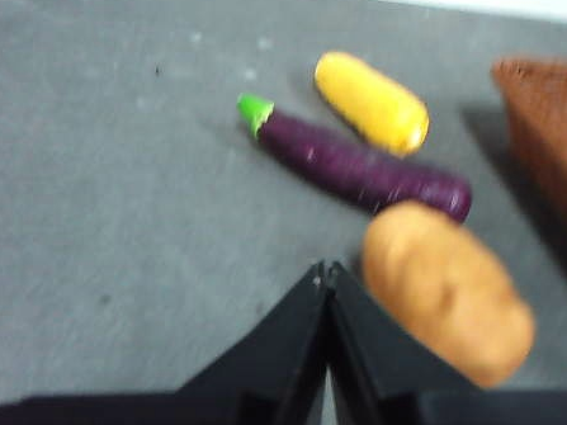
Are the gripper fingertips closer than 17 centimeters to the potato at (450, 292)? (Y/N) Y
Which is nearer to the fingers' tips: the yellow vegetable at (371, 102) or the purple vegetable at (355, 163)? the purple vegetable
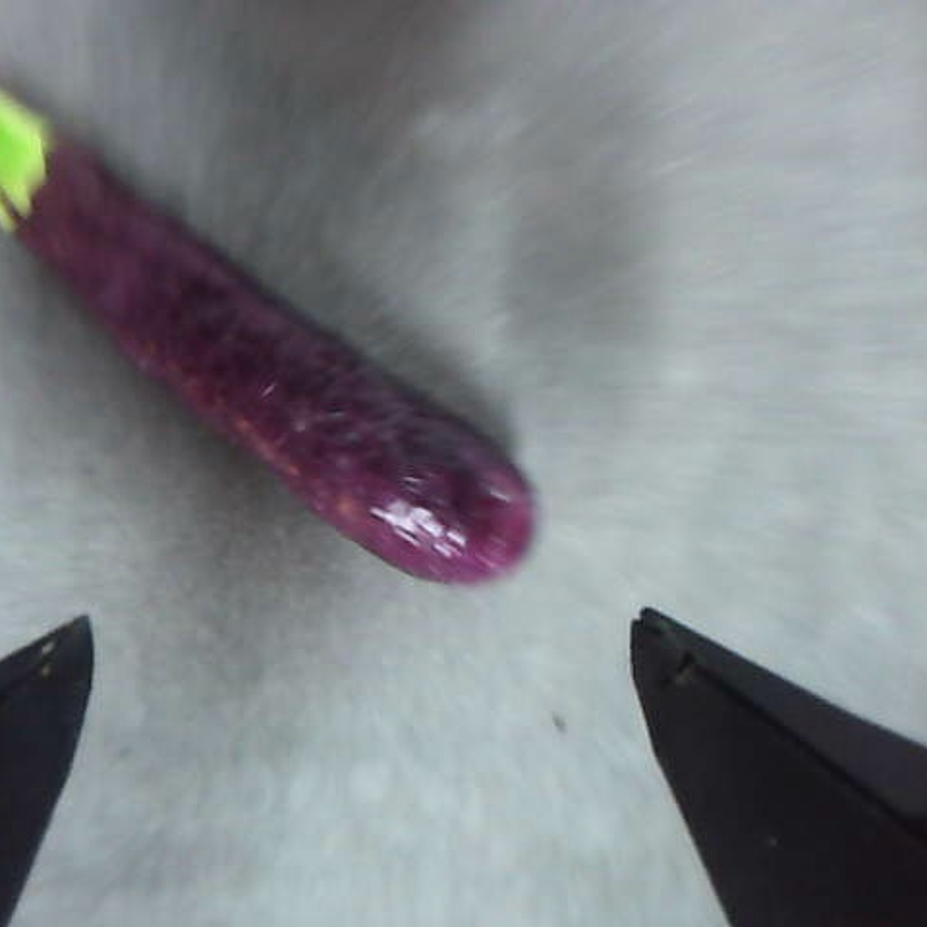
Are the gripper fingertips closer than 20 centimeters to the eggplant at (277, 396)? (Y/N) Y
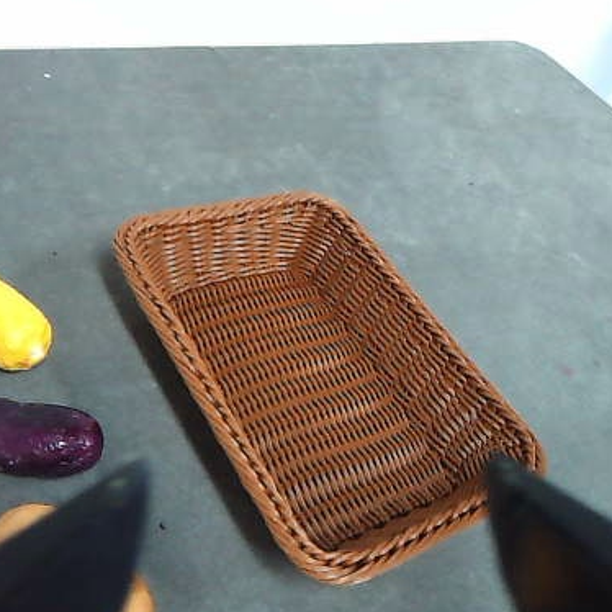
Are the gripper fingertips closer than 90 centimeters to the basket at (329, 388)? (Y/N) Y
